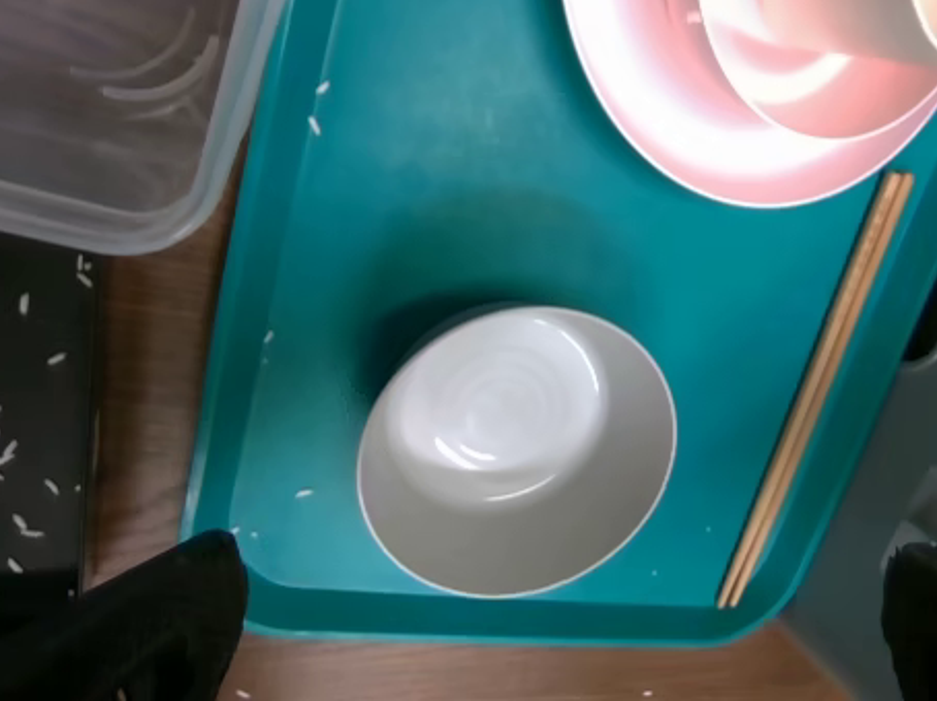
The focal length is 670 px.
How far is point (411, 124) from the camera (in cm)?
24.1
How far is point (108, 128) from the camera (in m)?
0.21
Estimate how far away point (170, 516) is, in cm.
26.2
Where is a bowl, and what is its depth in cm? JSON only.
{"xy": [517, 450], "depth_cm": 29.5}
